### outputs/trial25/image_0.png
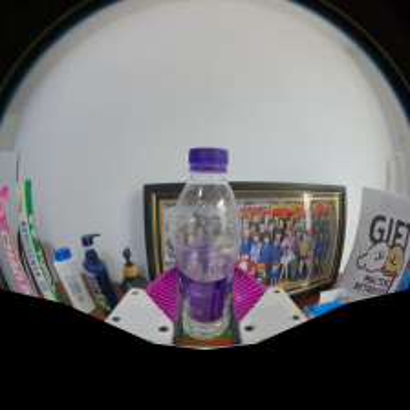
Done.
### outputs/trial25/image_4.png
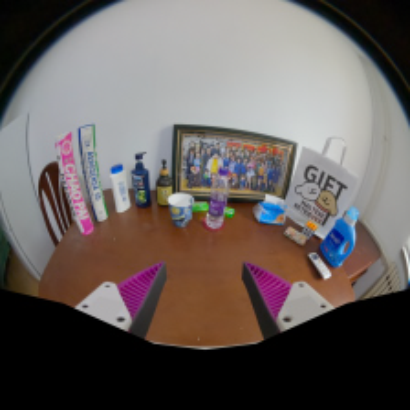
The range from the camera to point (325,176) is 521 mm.
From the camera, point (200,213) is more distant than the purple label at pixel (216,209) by 130 mm.
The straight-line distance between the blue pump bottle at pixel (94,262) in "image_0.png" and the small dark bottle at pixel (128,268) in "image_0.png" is 93 mm.
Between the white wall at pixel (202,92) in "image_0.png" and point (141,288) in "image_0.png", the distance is 549 mm.
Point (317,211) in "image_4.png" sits 582 mm from the camera.
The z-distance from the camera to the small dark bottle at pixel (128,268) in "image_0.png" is 302 mm.
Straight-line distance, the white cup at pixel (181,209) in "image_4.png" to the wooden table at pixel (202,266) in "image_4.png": 196 mm.
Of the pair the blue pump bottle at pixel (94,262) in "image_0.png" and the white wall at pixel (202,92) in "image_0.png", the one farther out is the white wall.
